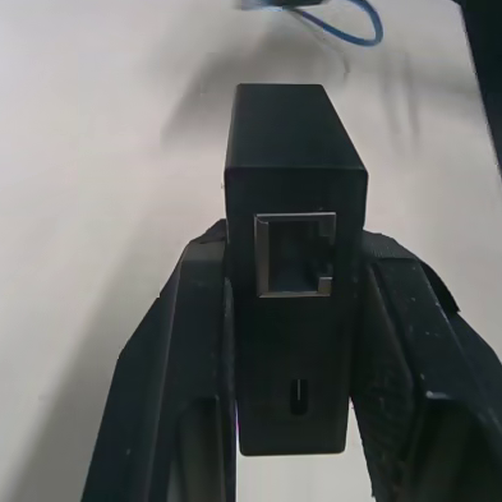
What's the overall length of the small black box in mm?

72 millimeters.

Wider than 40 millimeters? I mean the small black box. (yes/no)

no

